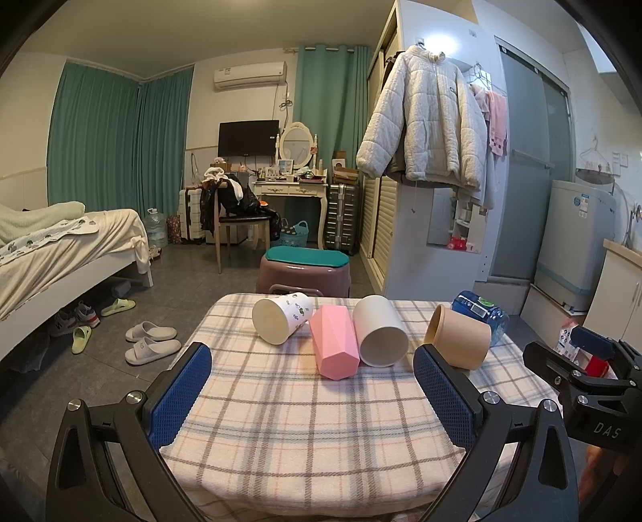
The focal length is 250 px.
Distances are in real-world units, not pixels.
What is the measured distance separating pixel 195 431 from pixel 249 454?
0.07 metres

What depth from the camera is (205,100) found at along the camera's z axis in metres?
2.35

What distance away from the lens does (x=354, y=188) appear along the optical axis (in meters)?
2.27

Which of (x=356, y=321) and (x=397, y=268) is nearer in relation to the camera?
(x=356, y=321)

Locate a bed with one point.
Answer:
[60,257]

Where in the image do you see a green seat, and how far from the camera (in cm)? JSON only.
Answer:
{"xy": [307, 256], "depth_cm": 91.0}

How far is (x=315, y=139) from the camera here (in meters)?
2.42

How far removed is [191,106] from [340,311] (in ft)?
11.24

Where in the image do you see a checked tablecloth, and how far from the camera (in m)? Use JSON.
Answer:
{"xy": [305, 422], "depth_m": 0.236}

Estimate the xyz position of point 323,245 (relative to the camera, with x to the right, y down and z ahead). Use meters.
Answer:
(0.119, -0.301, 2.513)

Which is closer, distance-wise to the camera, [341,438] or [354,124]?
[341,438]

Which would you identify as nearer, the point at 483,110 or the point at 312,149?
the point at 483,110

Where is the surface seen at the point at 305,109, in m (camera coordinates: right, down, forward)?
(-0.067, -1.865, 2.335)

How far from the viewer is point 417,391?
27.5 centimetres

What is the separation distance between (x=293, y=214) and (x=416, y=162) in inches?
71.00

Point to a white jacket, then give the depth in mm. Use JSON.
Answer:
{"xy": [425, 121], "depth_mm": 868}

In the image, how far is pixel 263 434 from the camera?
0.22 meters

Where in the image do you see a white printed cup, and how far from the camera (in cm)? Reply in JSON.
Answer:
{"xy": [281, 321], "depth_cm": 34.6}

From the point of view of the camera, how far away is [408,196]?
117.6cm

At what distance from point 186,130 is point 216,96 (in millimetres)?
607

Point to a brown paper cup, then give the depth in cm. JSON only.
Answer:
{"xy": [458, 341], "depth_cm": 28.2}

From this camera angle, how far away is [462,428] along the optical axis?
0.193 ft

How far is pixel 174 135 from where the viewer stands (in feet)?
8.41
